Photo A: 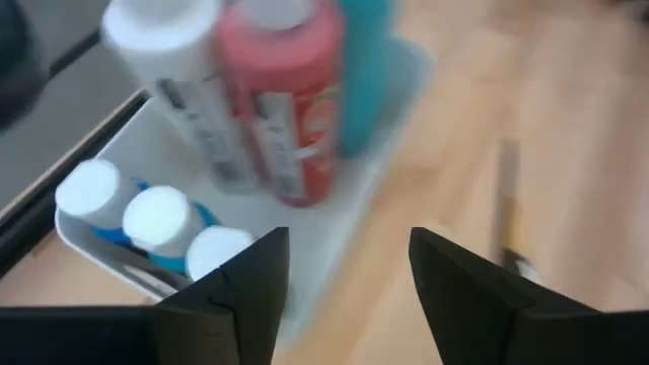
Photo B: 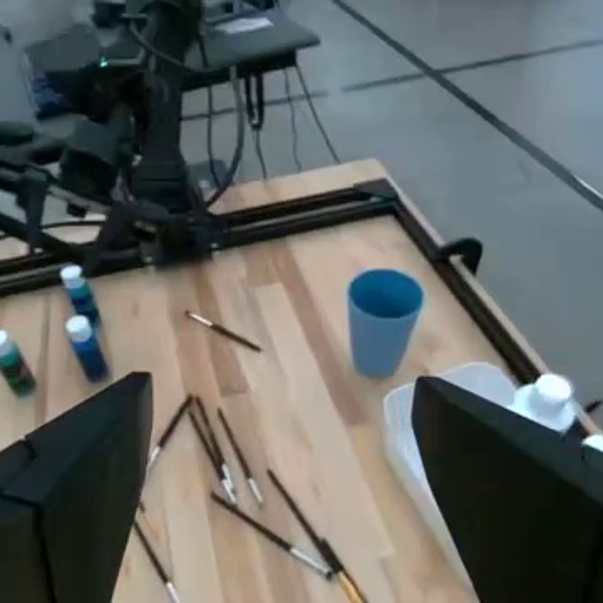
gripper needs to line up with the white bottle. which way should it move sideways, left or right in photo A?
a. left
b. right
a.

